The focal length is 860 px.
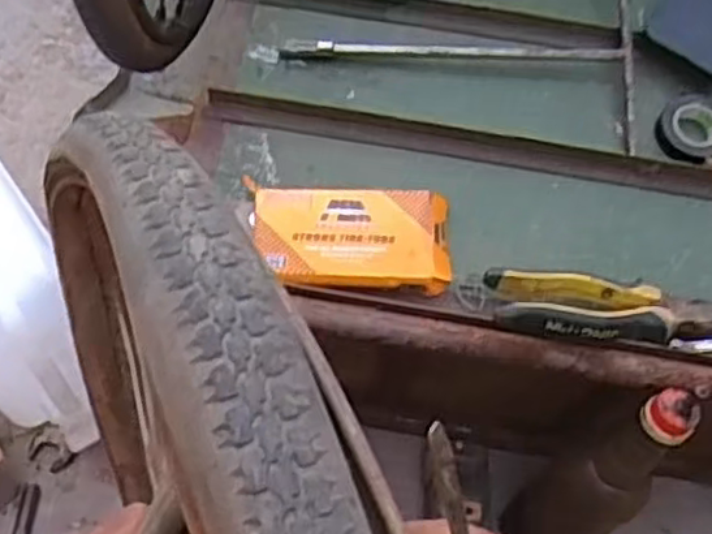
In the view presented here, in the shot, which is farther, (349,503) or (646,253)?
(646,253)

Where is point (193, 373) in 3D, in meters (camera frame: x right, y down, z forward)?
(-0.055, 0.036, 0.287)

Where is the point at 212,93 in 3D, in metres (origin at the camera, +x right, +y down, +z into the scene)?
(-0.121, -0.147, 0.725)

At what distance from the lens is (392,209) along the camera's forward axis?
664mm

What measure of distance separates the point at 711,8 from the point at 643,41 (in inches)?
2.95

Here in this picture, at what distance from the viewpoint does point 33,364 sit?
28.47 inches

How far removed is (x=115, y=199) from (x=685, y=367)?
0.458 meters

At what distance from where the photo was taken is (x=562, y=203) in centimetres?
70.6

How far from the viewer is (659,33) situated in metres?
0.756

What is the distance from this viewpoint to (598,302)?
2.161 feet

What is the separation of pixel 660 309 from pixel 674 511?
1.107 feet

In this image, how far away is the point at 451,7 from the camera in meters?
0.781

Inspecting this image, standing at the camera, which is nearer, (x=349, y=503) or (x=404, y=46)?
(x=349, y=503)

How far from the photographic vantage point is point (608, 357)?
631 mm

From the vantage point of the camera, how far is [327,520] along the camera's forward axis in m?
0.265

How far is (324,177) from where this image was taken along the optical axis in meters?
0.703

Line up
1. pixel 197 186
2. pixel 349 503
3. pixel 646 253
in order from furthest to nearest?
pixel 646 253 > pixel 197 186 > pixel 349 503

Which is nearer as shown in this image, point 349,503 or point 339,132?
point 349,503

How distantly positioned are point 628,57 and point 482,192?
17.9 centimetres

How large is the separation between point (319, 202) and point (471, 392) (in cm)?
30.9

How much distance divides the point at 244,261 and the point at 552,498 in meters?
0.496

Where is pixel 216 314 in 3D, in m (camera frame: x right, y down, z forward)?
(-0.048, 0.016, 0.296)

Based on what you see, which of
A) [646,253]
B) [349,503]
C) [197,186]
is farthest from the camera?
[646,253]
